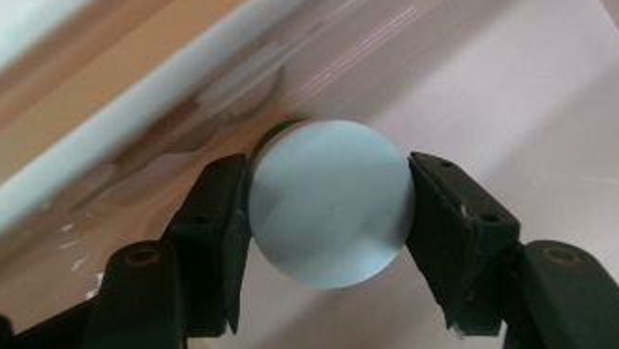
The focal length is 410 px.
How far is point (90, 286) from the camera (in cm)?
15.9
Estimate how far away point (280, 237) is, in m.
0.093
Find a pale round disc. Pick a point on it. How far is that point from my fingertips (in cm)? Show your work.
Where the fingertips would meet: pixel (326, 182), depth ≈ 11.2 cm
Pale round disc: pixel (331, 184), depth ≈ 9.3 cm
Forward = object depth − fingertip depth = 9.3 − 11.2 = -1.9 cm
Right of the fingertips ≈ -0.1 cm
Down from the fingertips ≈ -0.1 cm
Distance = √(forward² + right² + down²) = √((-1.9)² + (-0.1)² + (-0.1)²) = 1.9 cm
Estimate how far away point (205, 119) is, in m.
0.152
